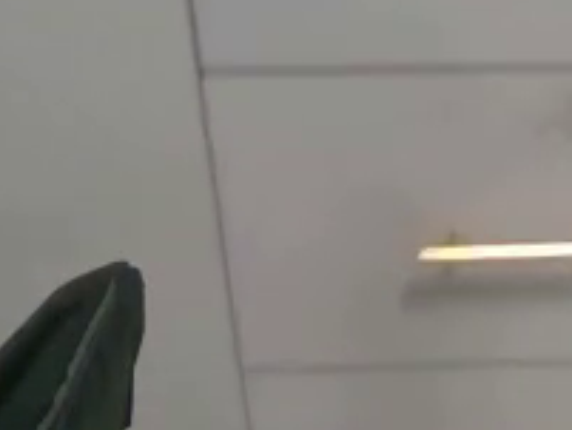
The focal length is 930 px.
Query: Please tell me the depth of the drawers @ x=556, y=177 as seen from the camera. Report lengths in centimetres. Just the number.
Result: 60.9
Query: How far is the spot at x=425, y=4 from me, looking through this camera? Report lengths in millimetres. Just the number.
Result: 556
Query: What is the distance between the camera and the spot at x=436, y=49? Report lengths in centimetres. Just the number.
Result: 57.0
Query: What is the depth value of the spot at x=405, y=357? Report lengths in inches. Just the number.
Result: 27.2
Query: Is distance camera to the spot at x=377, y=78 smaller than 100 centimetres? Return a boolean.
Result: True
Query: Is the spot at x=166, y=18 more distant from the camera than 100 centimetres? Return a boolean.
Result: False
